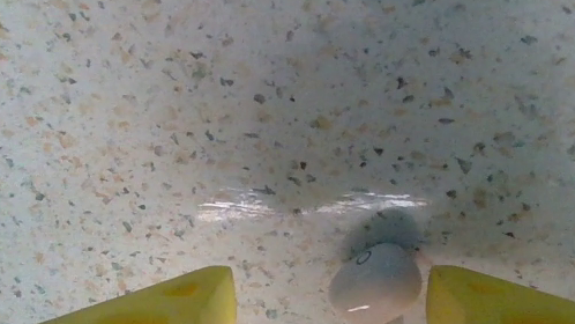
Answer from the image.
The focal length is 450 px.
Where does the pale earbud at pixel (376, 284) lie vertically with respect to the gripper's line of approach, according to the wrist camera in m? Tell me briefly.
Go 0.001 meters up.

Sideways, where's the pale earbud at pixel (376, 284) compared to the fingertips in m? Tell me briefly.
For the pale earbud at pixel (376, 284): 0.010 meters to the right.

